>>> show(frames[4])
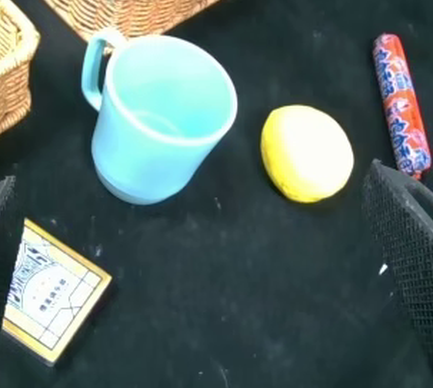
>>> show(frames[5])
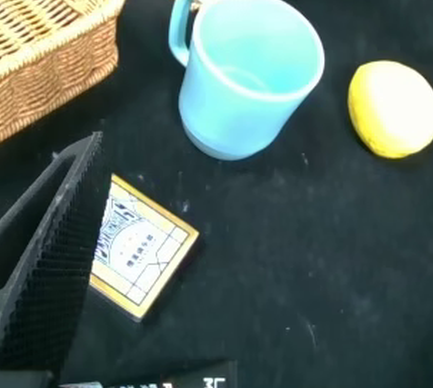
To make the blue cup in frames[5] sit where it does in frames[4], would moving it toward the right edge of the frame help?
no

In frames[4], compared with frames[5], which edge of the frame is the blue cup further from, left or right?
right

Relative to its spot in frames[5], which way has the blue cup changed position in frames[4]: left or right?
left

